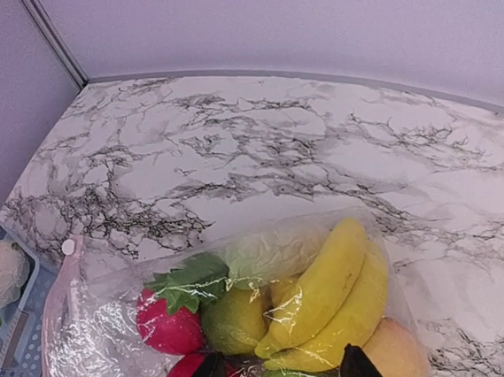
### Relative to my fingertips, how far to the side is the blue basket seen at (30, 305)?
I'd say 0.288 meters to the left.

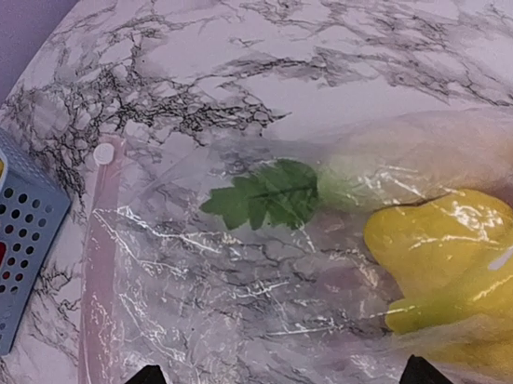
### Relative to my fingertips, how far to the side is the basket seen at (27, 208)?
I'd say 0.212 meters to the left.

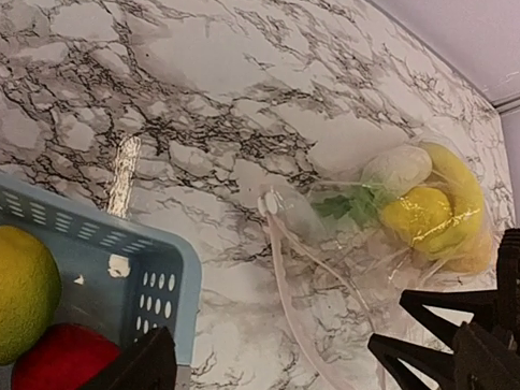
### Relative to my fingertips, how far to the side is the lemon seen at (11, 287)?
I'd say 0.136 meters to the left.

